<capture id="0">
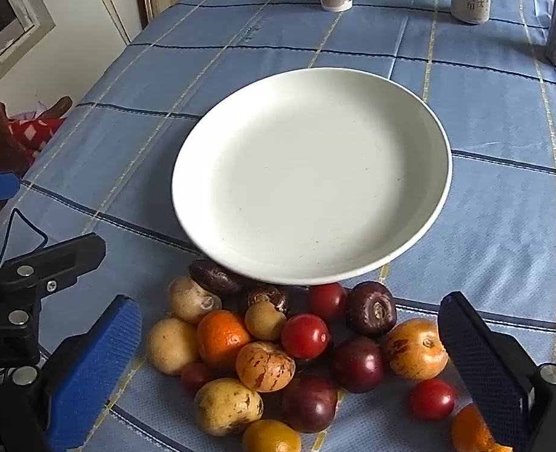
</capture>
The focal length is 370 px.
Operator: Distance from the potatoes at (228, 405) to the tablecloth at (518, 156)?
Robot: 351 millimetres.
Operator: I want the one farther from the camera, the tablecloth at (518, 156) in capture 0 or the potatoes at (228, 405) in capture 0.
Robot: The tablecloth.
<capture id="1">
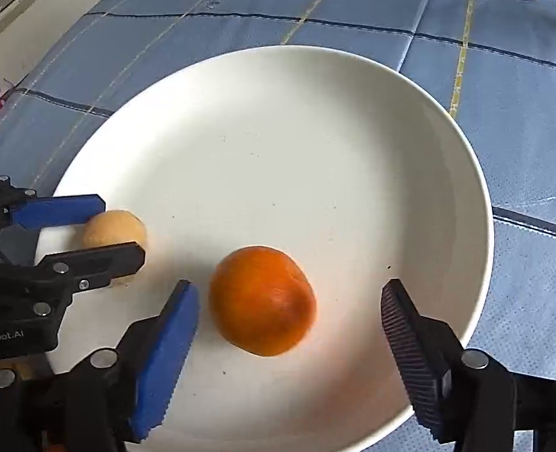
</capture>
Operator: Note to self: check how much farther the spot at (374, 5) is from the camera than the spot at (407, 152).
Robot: 116 millimetres.
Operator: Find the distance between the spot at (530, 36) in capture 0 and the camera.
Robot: 423 millimetres.
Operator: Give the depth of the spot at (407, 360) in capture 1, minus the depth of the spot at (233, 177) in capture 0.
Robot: -277 millimetres.
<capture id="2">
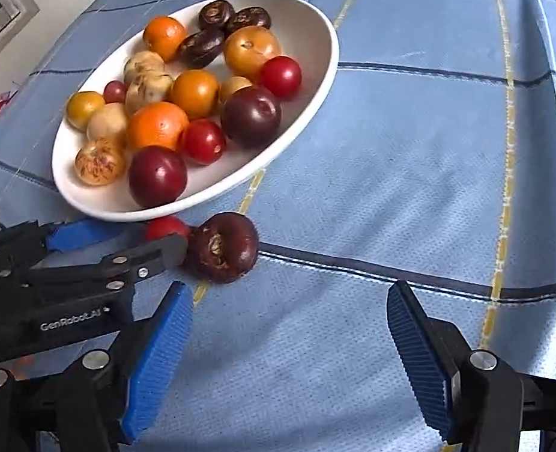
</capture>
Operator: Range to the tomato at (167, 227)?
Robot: 216 millimetres.
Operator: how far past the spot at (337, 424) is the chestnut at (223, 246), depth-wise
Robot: 48 millimetres.
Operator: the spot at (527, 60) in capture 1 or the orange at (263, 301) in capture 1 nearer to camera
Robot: The orange at (263, 301) in capture 1.
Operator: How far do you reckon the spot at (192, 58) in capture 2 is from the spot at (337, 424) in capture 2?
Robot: 306 millimetres.
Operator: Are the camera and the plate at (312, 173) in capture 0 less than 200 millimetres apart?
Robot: No.
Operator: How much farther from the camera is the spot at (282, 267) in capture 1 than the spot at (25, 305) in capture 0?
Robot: 44 millimetres.
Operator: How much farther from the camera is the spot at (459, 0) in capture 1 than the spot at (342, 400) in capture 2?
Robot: 133 millimetres.
